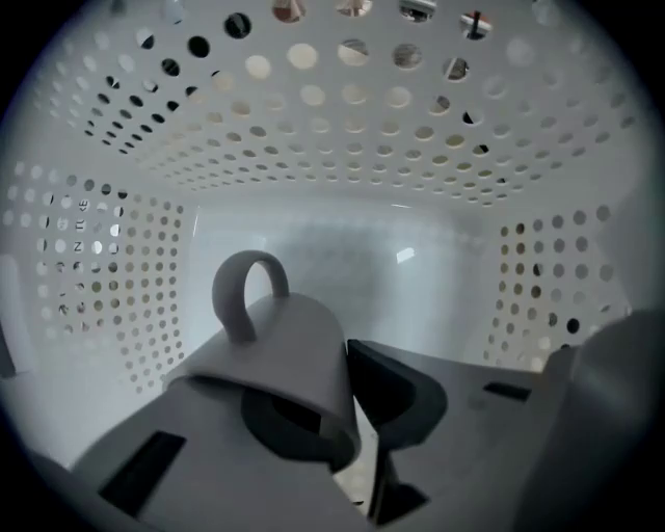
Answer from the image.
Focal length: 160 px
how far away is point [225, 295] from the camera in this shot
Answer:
61mm
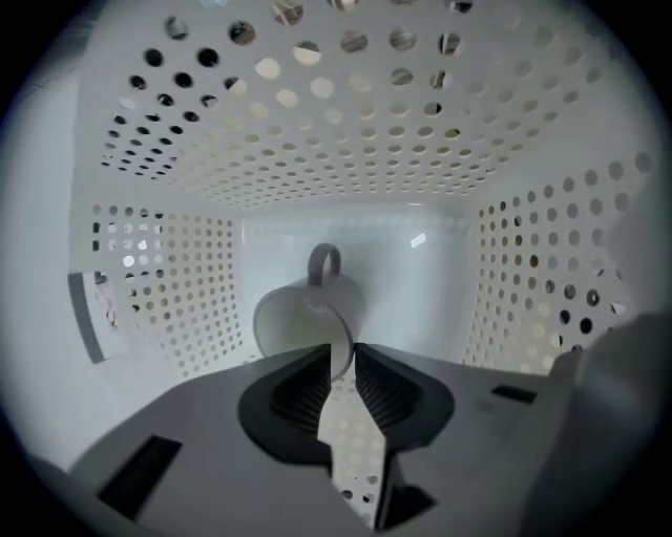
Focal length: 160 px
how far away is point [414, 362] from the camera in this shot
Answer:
76mm
